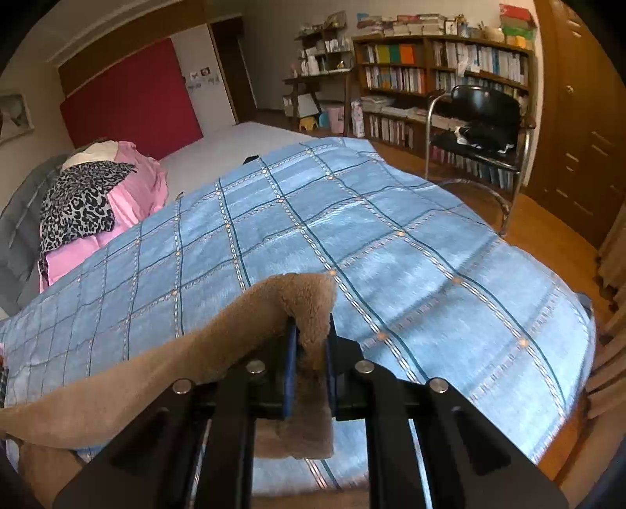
Between the spot at <353, 113> and the black chair at <481, 129>, the more distant from the lens is the spot at <353, 113>.
The distance separating the black chair at <481, 129> and the spot at <211, 114> is roughly 3.6 meters.
The spot at <260, 66> sits 3.1 meters from the camera.
Of the spot at <235, 149> and the spot at <419, 253>, the one in front from the camera's view is the spot at <419, 253>.
In this image, the depth of the spot at <296, 167> is roughly 0.6 meters.
From where the picture was taken, the spot at <211, 114> is about 3.0 meters away.
